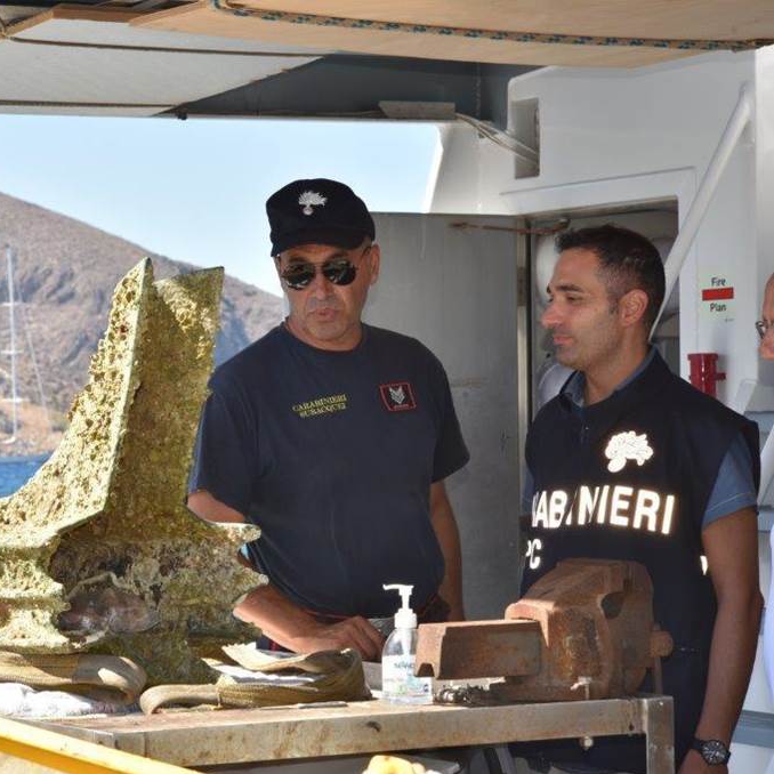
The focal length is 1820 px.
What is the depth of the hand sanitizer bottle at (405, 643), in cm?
338.7
